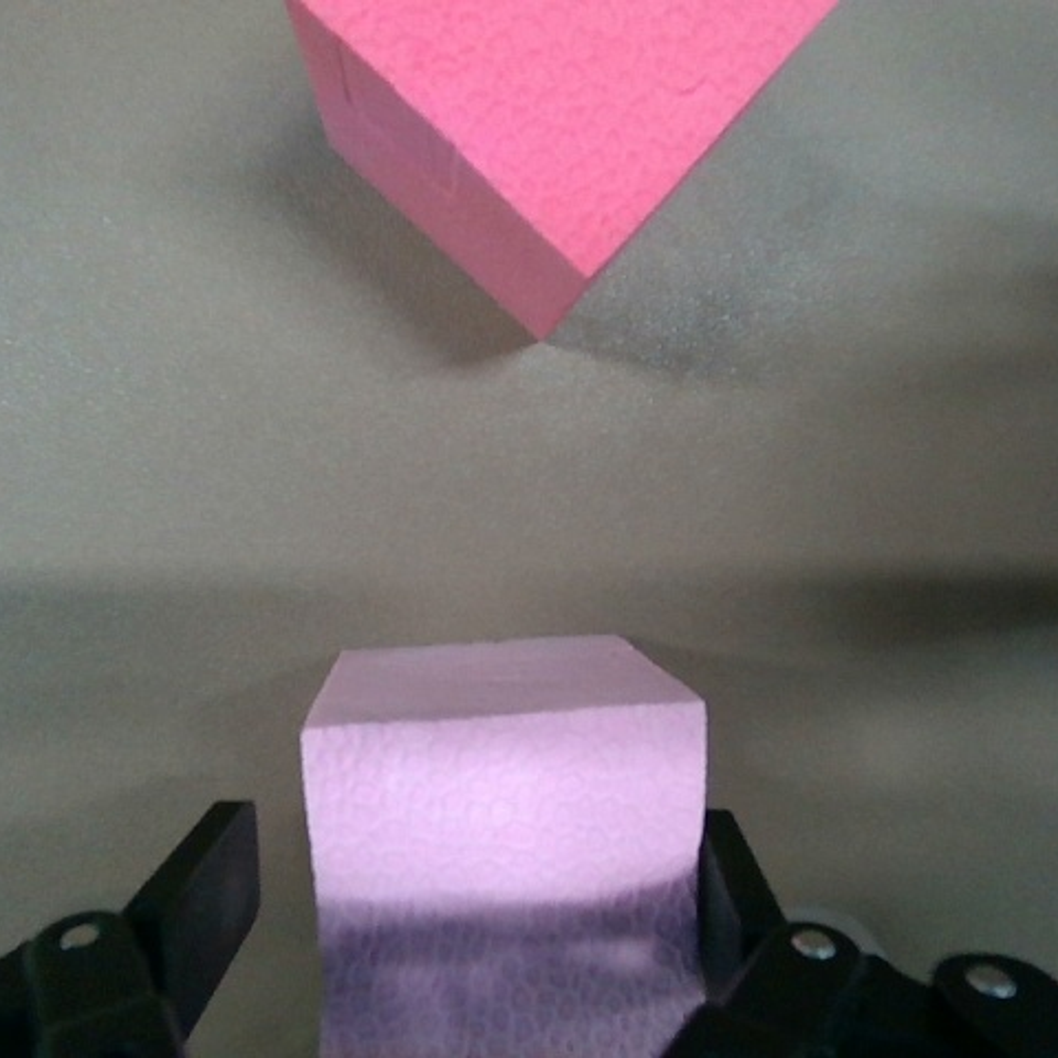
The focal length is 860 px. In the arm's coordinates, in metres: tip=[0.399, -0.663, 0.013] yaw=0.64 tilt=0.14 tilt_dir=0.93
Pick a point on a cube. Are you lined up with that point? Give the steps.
Cube: pixel (508, 792)
Where the gripper would land: (473, 862)
Error right in the image ≈ 0.003 m
Error up in the image ≈ 0.026 m
Image right, in the arm's axes = (cos(yaw), sin(yaw)) = (cos(0.64), sin(0.64)) = (0.802, 0.597)
Image up, in the arm's axes = (-sin(yaw), cos(yaw)) = (-0.597, 0.802)
Move = error right · image right + error up · image up = 0.003 · (0.802, 0.597) + 0.026 · (-0.597, 0.802) = (-0.013, 0.023) m
New position = tip + move = (0.399, -0.663) + (-0.013, 0.023) = (0.386, -0.640) m
Distance to move = √((-0.013)² + 0.023²) = 0.026 m
Lined up (within 0.02 m)? 0.026 ≥ 0.02, so no
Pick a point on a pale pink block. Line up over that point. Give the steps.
Pale pink block: pixel (527, 126)
Where the gripper would land: (473, 862)
Error right in the image ≈ 0.008 m
Error up in the image ≈ 0.123 m
Image right, in the arm's axes = (cos(yaw), sin(yaw)) = (cos(0.64), sin(0.64)) = (0.802, 0.597)
Image up, in the arm's axes = (-sin(yaw), cos(yaw)) = (-0.597, 0.802)
Move = error right · image right + error up · image up = 0.008 · (0.802, 0.597) + 0.123 · (-0.597, 0.802) = (-0.067, 0.103) m
New position = tip + move = (0.399, -0.663) + (-0.067, 0.103) = (0.332, -0.560) m
Distance to move = √((-0.067)² + 0.103²) = 0.123 m
Lined up already (within 0.02 m)? 0.123 ≥ 0.02, so no
